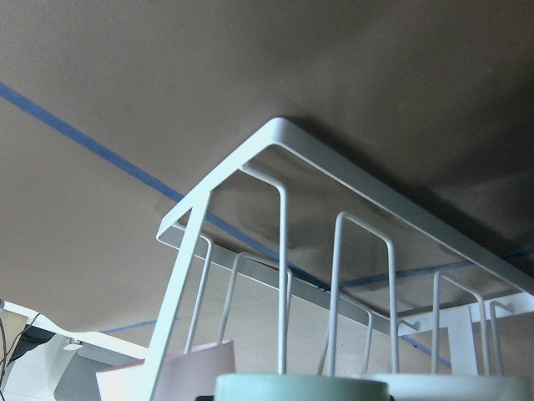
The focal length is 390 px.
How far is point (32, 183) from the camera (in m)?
0.240
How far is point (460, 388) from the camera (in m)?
0.149
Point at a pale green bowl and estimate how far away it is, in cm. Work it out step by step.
Pixel: (234, 388)
Opposite edges: (216, 387), (387, 387)
Apparent size = 387 − 216 = 171 px
Real size ≈ 5.2 cm
Depth = focal length × real size ÷ apparent size = 390 × 5.2 ÷ 171 = 11.9 cm
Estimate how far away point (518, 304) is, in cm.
26.9
